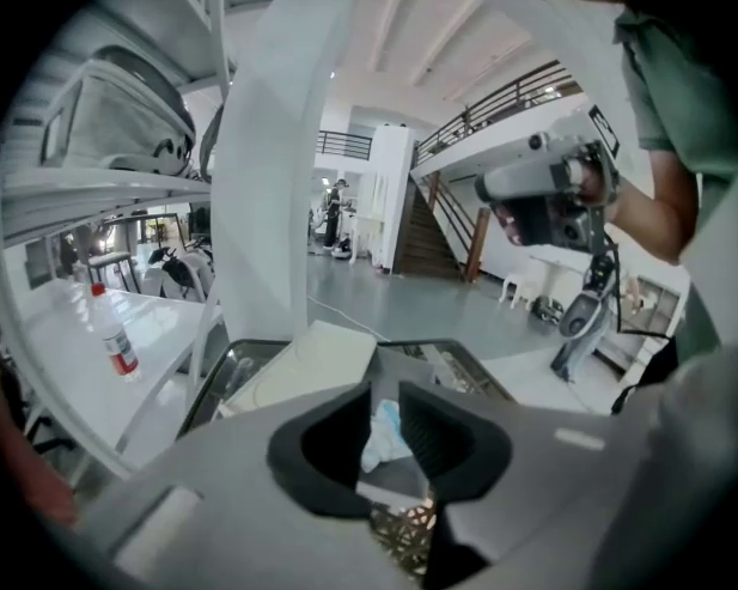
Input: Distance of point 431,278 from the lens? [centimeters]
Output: 292.8
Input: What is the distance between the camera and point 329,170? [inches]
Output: 175.6
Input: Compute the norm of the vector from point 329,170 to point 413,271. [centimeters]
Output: 394.9
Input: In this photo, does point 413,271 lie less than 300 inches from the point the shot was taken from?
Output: Yep.
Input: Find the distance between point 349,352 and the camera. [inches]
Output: 13.6
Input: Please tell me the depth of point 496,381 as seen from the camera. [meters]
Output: 0.395
